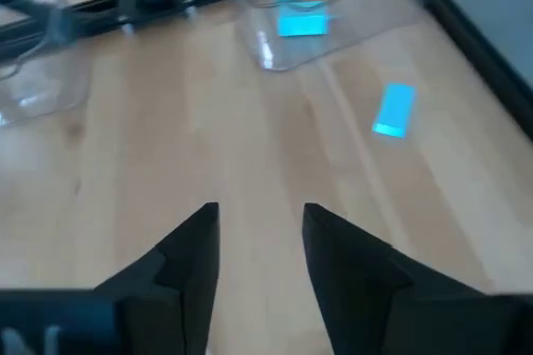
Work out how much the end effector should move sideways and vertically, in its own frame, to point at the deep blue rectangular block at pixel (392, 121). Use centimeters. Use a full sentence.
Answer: The alignment correction needed for the deep blue rectangular block at pixel (392, 121) in the tool frame is 16.4 centimeters right and 2.9 centimeters down.
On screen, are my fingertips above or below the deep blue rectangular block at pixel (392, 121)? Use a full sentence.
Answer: The fingertips appear below the deep blue rectangular block at pixel (392, 121) in the photo.
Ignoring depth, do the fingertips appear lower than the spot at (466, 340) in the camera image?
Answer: No.
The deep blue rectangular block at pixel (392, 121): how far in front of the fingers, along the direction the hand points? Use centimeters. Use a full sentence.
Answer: The along-axis distance from the fingertips to the deep blue rectangular block at pixel (392, 121) works out to 26.3 centimeters.
